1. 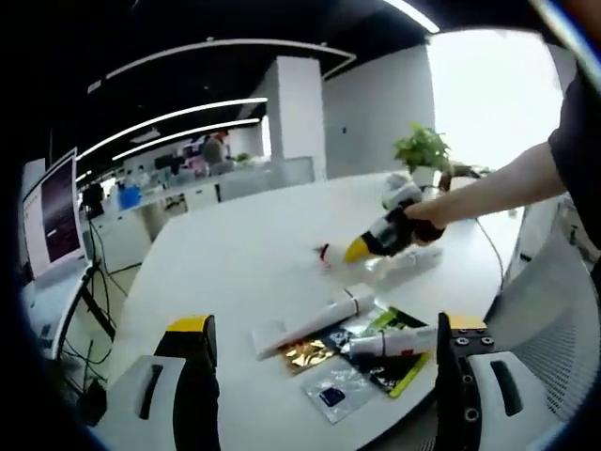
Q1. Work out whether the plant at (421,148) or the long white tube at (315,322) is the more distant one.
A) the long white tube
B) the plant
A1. B

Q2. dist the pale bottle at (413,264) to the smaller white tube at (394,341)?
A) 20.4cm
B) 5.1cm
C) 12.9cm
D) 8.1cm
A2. A

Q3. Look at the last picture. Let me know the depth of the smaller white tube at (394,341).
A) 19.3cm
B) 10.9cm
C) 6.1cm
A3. A

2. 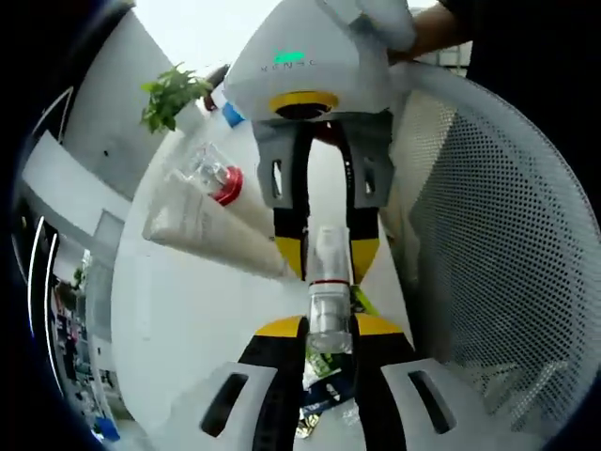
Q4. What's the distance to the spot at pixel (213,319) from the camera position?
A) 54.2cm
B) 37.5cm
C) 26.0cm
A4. C

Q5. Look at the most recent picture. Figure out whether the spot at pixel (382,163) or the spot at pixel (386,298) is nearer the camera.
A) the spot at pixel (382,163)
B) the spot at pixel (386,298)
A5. A

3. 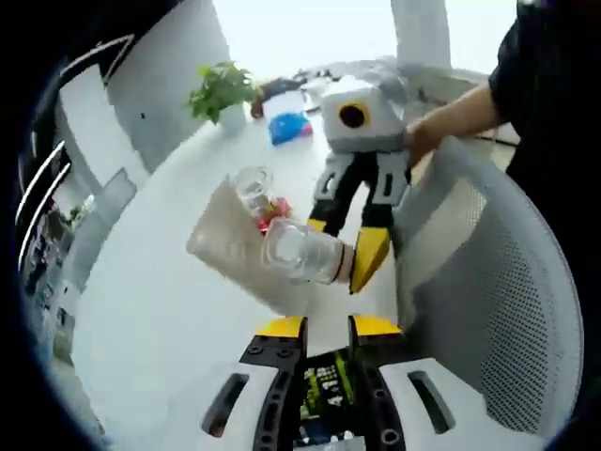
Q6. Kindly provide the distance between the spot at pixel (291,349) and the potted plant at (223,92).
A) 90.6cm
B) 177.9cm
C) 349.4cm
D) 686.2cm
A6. A

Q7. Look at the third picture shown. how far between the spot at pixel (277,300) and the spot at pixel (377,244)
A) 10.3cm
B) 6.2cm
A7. A

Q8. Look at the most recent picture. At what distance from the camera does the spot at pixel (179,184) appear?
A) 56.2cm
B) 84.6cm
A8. A

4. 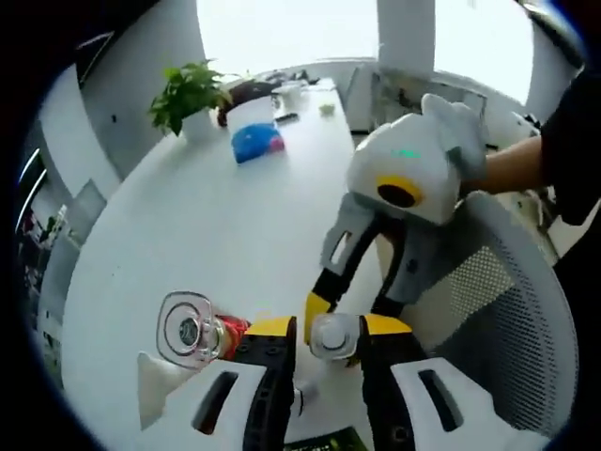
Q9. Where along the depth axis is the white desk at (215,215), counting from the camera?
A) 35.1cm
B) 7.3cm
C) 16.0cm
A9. A

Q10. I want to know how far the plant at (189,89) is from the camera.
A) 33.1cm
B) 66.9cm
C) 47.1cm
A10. C

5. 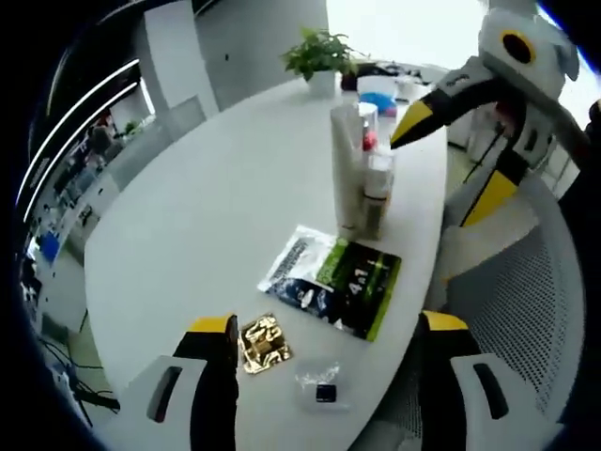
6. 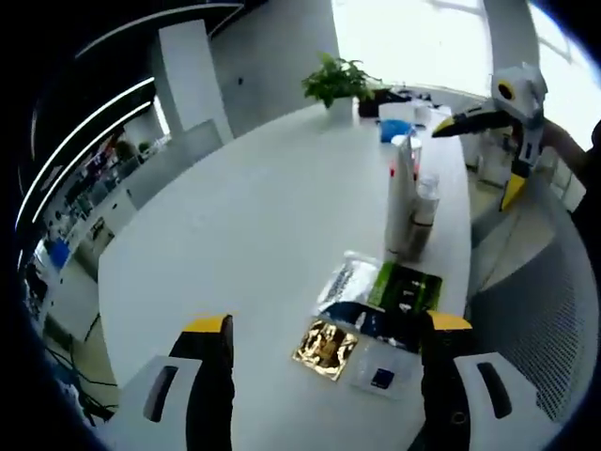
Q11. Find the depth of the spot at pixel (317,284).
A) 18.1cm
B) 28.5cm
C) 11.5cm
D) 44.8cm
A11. B

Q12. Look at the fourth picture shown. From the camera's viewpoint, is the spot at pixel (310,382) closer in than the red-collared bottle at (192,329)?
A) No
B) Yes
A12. A

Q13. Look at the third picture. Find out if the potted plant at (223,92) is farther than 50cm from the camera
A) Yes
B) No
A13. A

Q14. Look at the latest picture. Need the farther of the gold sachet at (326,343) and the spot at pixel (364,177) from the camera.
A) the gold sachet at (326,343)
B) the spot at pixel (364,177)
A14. B

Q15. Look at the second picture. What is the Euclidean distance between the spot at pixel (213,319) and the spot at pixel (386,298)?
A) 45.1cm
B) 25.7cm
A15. B

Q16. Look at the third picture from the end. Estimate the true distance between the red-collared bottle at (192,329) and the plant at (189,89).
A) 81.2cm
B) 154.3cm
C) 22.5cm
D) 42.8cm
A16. A

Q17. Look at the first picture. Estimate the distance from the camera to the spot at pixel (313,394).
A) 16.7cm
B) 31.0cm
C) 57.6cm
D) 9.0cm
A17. A

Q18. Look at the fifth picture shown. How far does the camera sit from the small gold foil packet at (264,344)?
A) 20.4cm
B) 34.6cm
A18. A

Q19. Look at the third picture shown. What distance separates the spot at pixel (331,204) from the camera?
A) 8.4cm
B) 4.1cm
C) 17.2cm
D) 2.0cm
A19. C

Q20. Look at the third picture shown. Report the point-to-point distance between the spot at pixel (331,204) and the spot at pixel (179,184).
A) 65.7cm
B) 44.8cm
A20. A

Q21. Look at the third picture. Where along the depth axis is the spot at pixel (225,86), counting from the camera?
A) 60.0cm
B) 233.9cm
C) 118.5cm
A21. A

